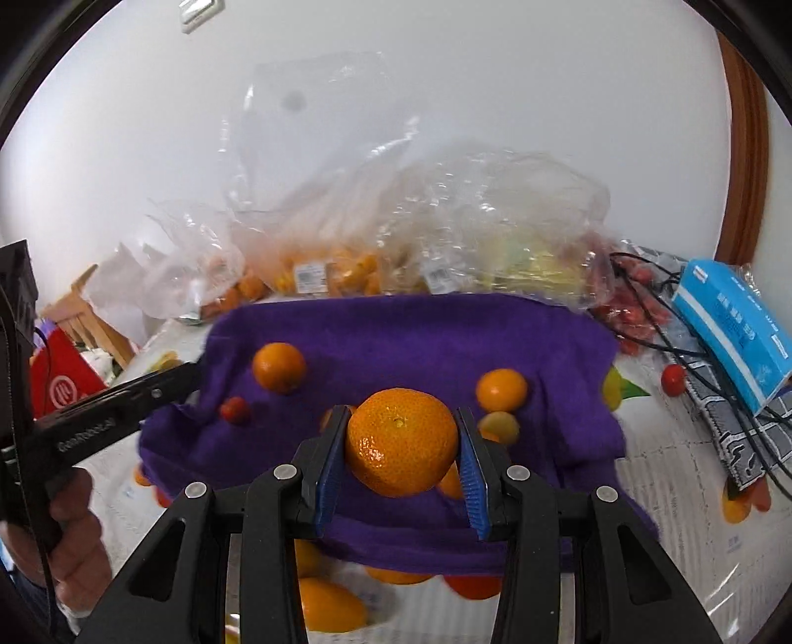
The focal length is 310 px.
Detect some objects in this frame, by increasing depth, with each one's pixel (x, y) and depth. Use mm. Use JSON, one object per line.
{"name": "red cherry tomato", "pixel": [235, 410], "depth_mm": 213}
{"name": "clear plastic bag", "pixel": [479, 219], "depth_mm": 231}
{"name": "purple cloth", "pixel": [353, 349], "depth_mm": 279}
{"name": "clear plastic bag", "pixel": [205, 264], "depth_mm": 284}
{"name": "clear plastic bag", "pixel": [353, 230], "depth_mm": 307}

